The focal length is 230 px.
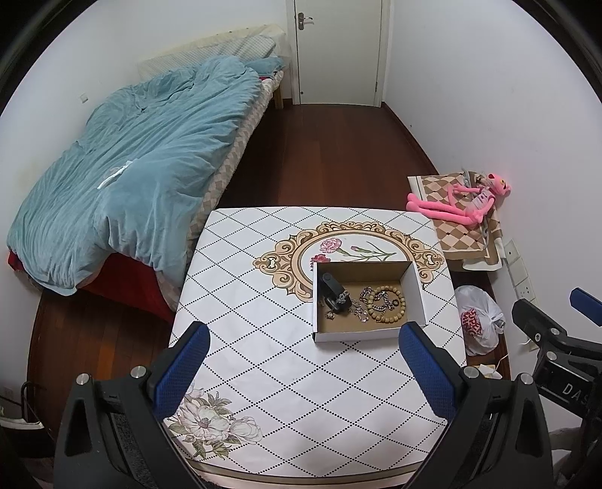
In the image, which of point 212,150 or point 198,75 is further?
point 198,75

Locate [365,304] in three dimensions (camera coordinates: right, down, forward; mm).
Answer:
(116, 89, 408)

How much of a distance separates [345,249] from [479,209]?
25.42 inches

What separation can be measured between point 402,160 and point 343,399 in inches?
61.93

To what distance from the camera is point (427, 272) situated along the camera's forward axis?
17.41 inches

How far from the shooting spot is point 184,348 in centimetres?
8.0

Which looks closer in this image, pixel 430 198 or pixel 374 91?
pixel 430 198

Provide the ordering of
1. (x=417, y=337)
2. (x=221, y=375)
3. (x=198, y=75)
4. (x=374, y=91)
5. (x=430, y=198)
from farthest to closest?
(x=374, y=91) > (x=198, y=75) > (x=430, y=198) > (x=221, y=375) > (x=417, y=337)

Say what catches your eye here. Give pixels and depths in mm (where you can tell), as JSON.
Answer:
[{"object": "wooden bead bracelet", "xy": [393, 318]}, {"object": "shallow cardboard box", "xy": [417, 290], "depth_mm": 356}, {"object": "white plastic bag", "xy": [480, 320], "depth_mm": 613}, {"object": "blue duvet", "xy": [124, 169], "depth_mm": 413}, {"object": "patterned table", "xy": [286, 376], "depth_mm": 345}, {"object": "pink plush toy", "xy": [463, 203], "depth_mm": 854}]

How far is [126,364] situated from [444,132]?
6.854ft

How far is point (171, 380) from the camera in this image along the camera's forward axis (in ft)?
0.215

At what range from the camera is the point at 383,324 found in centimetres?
38.6

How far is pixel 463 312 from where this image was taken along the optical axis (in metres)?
0.685

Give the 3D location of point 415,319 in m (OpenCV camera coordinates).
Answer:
(0.192, 0.109, 0.348)

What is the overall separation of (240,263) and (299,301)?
150mm

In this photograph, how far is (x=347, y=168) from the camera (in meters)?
1.370

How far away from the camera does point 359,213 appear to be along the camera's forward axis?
0.537 meters

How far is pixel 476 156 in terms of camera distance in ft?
2.667
